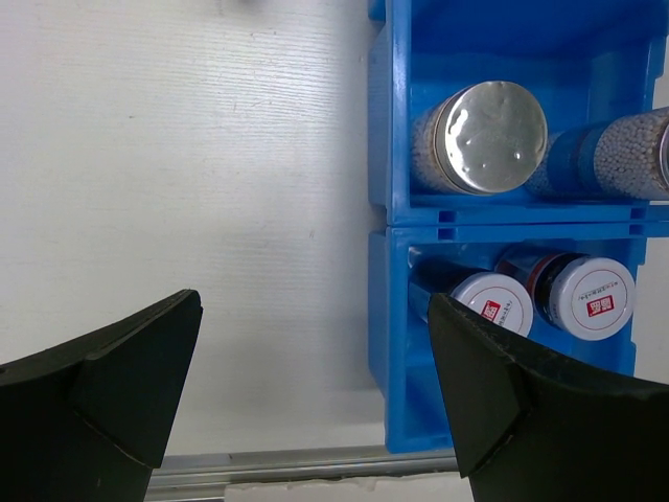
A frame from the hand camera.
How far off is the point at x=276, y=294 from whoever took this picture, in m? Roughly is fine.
0.36m
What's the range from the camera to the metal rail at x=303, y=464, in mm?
387mm
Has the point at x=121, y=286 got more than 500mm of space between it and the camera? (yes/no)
no
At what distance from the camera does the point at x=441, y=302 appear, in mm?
133mm
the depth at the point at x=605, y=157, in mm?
274mm
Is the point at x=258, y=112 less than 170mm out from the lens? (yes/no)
no
